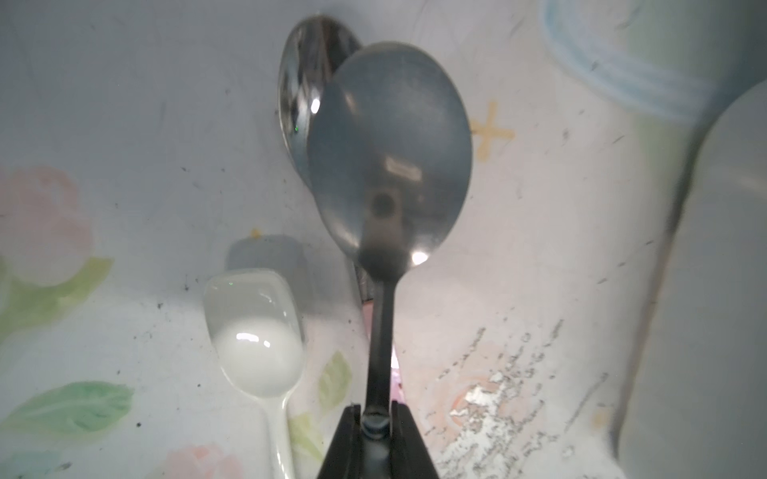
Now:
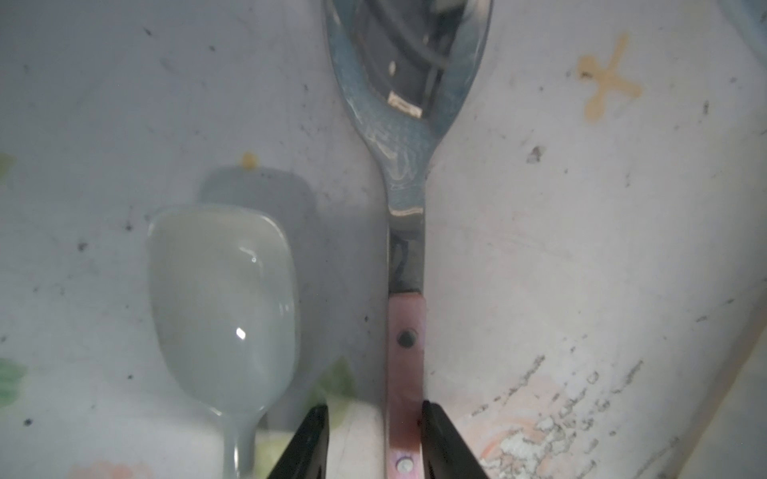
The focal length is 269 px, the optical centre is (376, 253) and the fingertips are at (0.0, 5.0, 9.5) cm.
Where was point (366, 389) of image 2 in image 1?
[358, 370]
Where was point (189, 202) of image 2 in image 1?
[222, 267]
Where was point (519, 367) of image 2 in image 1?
[467, 338]
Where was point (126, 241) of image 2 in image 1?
[186, 297]
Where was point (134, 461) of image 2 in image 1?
[208, 442]
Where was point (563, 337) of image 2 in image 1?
[496, 312]
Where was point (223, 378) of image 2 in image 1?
[259, 376]
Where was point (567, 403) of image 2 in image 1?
[510, 359]
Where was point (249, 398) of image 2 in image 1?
[278, 388]
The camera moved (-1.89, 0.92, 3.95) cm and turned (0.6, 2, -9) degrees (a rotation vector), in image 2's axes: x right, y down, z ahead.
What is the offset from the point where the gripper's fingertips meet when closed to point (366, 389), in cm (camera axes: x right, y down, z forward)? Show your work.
In image 1: (358, 370)
Lens distortion: small
With the camera's turn undone = (358, 370) rotated by (-0.6, -2, 9) degrees = (330, 369)
Parallax in x = 330 - 366 = -36 px
Pixels from centre = 330 - 376 = -46 px
Depth = (focal length * move right - pixels from centre * move ahead) / parallax = (269 * (-1.89) - (-46) * 3.95) / (-36) = (-508.41 - (-181.7)) / (-36) = -326.71 / (-36) = 9.1 cm
Right of the camera ~ -0.3 cm
Down from the camera ~ 4.3 cm
Offset = (right, down, depth) - fingertips = (-0.3, 4.3, 9.1) - (0.0, 5.0, 9.5) = (-0.3, -0.7, -0.4) cm
Would the fingertips close on that exact spot? yes
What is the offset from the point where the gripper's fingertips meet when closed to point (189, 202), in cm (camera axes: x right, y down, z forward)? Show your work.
In image 1: (222, 267)
Lens distortion: small, but non-square pixels can throw off triangulation
Estimated depth ~ 7.8 cm
Right of the camera = (x - centre x) * depth / focal length = (189 - 376) * 7.8 / 269 = -5.4 cm
Down from the camera = (y - centre y) * depth / focal length = (202 - 253) * 7.8 / 269 = -1.5 cm
Offset = (right, down, depth) - fingertips = (-5.4, -1.5, 7.8) - (0.0, 5.0, 9.5) = (-5.4, -6.5, -1.7) cm
Would the fingertips close on that exact spot? no
